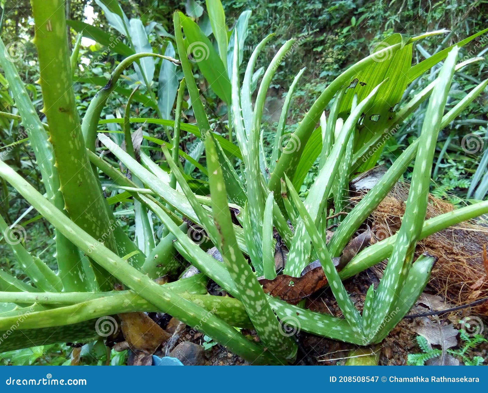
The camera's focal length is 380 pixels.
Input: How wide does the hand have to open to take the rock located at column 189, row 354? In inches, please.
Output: Probably around 1.2 inches.
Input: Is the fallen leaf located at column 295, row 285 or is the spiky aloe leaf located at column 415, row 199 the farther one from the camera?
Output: It's the fallen leaf.
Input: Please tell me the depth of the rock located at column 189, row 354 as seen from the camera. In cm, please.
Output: About 46.8 centimeters.
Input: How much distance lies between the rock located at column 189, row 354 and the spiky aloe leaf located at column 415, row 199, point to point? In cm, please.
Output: About 31.8 centimeters.
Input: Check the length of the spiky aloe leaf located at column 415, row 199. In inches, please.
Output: I'd say 11.1 inches.
